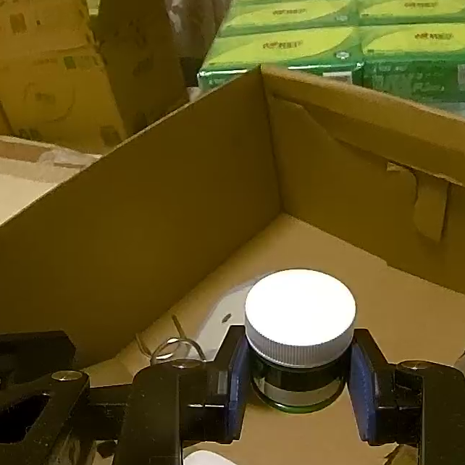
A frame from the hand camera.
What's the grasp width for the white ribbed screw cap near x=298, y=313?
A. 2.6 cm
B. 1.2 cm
A. 2.6 cm
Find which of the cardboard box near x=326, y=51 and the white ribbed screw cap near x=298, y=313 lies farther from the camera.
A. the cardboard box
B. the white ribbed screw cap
A. the cardboard box
